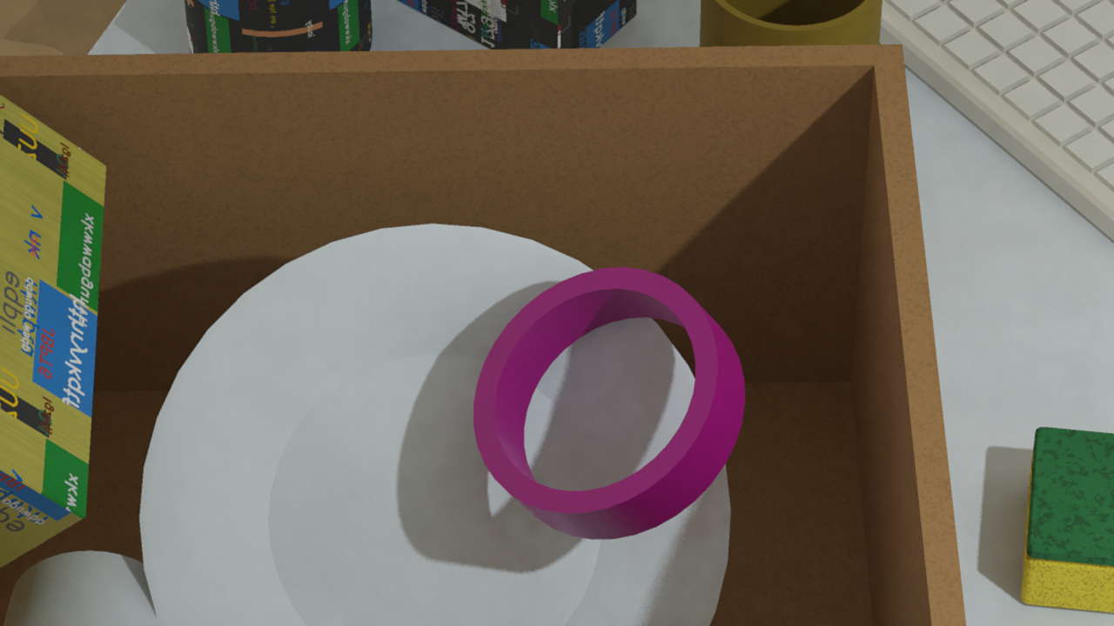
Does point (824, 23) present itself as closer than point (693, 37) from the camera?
Yes

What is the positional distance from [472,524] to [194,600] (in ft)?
0.334

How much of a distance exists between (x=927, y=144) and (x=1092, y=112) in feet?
0.226

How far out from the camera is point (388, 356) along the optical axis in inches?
55.18

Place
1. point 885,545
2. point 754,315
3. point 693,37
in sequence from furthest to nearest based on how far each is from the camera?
point 693,37, point 754,315, point 885,545

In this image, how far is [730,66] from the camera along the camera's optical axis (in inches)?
55.44

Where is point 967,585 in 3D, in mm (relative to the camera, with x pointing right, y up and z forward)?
(152, -101, 1462)

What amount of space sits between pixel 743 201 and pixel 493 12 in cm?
23.1

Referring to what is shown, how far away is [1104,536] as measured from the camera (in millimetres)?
1434

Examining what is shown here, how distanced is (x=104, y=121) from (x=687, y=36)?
335mm

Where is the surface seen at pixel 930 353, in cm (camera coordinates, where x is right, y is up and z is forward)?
(12.4, -1.3, 131.0)

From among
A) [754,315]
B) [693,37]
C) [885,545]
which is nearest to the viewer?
[885,545]

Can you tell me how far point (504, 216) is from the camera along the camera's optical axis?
1.461 meters

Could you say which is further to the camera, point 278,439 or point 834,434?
point 834,434

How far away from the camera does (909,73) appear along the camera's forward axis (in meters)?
1.655

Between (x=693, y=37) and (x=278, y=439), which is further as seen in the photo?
(x=693, y=37)

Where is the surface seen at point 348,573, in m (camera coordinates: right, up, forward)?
(-0.074, -0.092, 1.389)

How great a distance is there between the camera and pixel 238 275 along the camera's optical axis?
148.1cm

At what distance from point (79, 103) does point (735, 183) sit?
241mm

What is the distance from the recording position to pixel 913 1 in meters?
1.661

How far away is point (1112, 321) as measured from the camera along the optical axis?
1.555 meters

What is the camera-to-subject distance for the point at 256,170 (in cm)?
144.2

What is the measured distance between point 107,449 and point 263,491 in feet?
0.439
